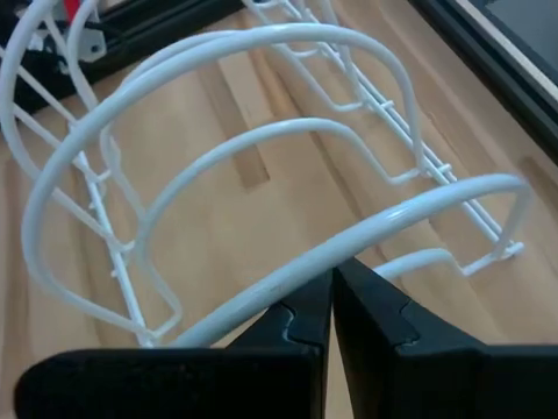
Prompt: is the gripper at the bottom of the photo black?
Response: yes, it's black

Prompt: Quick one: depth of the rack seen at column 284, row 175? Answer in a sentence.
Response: The estimated depth of the rack seen at column 284, row 175 from the camera is 29.5 cm.

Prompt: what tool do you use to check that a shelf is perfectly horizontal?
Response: a spirit level

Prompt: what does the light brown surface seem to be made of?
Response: wood, by the look of it

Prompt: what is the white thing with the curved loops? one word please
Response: rack

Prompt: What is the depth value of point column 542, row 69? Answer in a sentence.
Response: In camera coordinates, point column 542, row 69 has a depth of 25.4 cm.

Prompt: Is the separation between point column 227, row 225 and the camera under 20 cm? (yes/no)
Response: no

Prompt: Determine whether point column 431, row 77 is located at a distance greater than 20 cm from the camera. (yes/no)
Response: yes

